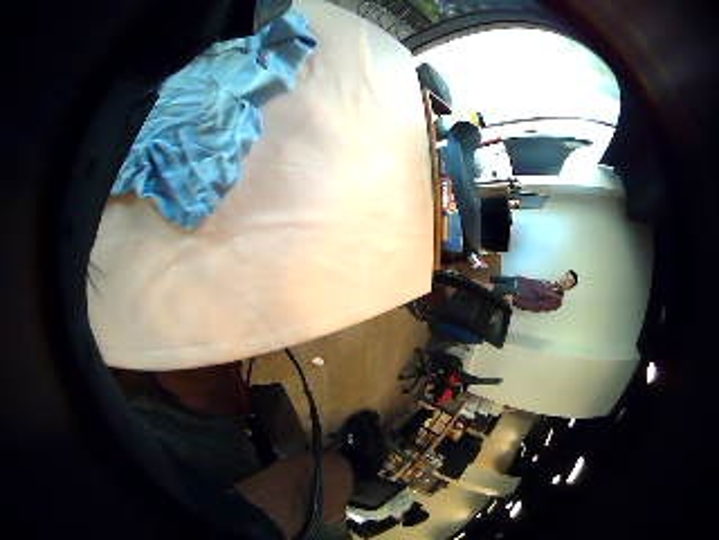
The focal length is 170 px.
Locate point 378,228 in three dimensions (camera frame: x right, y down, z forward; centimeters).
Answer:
(2.8, -3.1, 30.5)

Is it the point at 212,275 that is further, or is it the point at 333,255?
the point at 333,255

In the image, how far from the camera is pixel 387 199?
31.6 centimetres

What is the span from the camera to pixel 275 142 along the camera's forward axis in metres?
0.18

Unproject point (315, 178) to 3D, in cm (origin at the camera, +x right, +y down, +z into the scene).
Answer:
(-6.5, -9.3, 22.5)

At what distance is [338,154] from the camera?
0.800ft

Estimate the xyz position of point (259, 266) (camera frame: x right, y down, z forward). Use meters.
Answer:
(-0.122, 0.024, 0.185)

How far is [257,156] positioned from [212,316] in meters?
0.19

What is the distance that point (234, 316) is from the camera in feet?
0.54

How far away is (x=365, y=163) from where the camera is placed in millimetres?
278

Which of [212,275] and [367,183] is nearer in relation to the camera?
[212,275]

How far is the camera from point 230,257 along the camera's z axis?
163 millimetres

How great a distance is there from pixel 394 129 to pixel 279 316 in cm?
39.8

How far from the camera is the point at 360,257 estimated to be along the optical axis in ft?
0.92

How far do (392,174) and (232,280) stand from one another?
313mm

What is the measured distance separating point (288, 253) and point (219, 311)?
11.1 cm

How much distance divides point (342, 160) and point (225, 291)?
238 millimetres

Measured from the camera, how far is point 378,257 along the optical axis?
1.010 ft

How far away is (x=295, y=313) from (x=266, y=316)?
3.9cm

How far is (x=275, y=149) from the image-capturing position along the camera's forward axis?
0.18m
